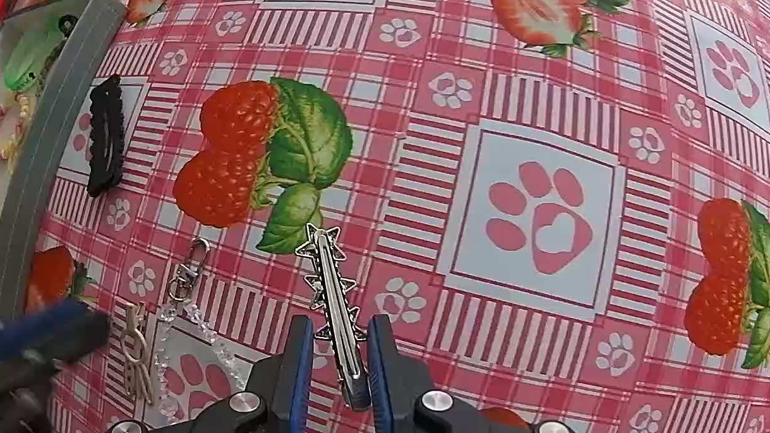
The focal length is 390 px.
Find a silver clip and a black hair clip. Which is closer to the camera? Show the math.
Silver clip: pixel (342, 328), depth ≈ 12.3 cm
Black hair clip: pixel (107, 97), depth ≈ 20.4 cm
Compare the depths: 12.3 < 20.4
Closer to the camera: silver clip
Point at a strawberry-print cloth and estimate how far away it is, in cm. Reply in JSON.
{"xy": [517, 197], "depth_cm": 14.6}
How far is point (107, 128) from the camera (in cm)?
20.1
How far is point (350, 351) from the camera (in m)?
0.122
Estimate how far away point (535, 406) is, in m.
0.131
